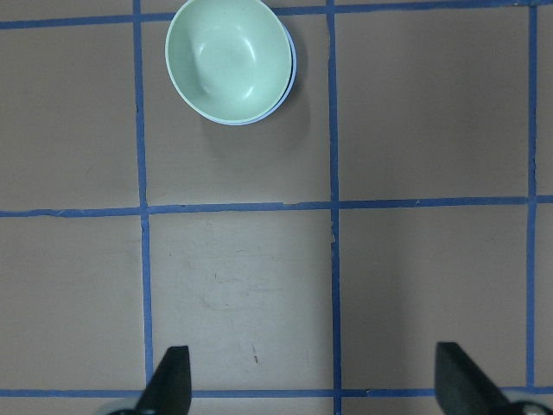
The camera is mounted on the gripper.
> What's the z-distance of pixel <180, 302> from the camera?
Relative to the camera, pixel <180, 302> sits at a depth of 51.8 cm.
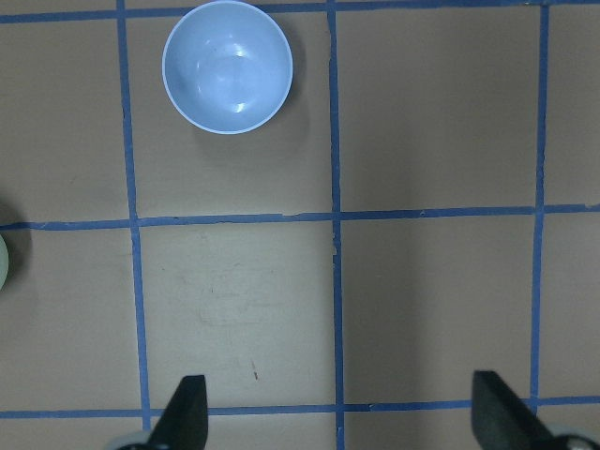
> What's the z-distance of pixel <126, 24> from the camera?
Relative to the camera, pixel <126, 24> sits at a depth of 50.2 cm.
